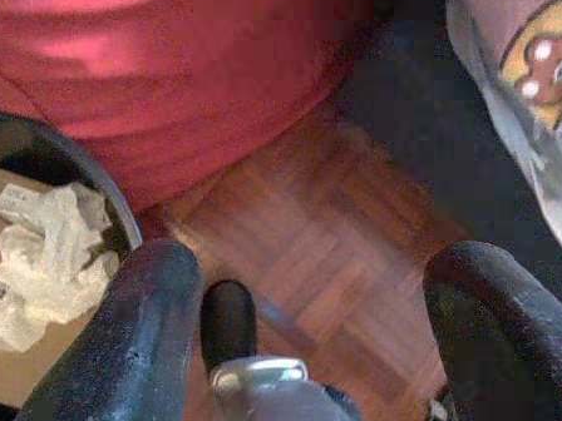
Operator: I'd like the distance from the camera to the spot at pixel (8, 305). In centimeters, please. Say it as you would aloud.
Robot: forty-eight centimetres
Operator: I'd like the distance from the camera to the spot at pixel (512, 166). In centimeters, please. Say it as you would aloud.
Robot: forty-eight centimetres
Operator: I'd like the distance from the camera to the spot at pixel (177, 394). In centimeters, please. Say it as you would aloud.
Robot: eight centimetres
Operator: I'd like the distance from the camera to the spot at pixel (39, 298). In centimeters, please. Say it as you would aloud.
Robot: forty-eight centimetres
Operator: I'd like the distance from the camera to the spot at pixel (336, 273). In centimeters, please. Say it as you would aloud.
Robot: sixty-eight centimetres
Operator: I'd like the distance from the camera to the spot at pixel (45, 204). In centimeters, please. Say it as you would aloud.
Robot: forty-six centimetres
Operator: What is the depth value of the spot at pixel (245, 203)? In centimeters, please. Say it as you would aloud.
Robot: sixty-seven centimetres
